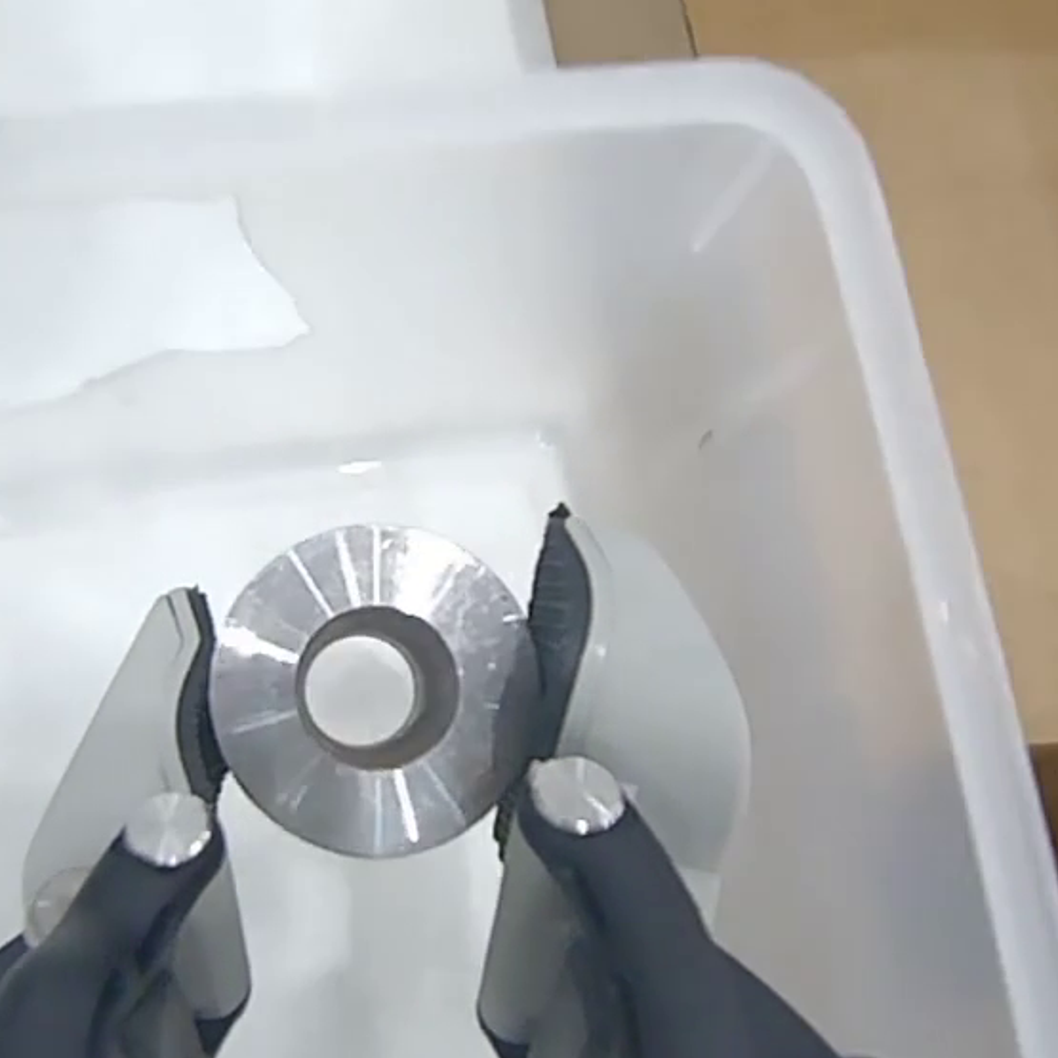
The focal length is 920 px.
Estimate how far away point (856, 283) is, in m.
0.113
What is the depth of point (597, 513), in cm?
20.0
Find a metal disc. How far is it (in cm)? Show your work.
Position in the image: (464, 698)
Endpoints: (354, 855), (390, 529)
Apparent size = √((390 - 354)² + (855 - 529)²) = 328 px
Real size ≈ 4.0 cm
Distance from the camera = focal length · real size / apparent size = 920 · 4.0 / 328 = 11.2 cm
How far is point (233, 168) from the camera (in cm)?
11.1
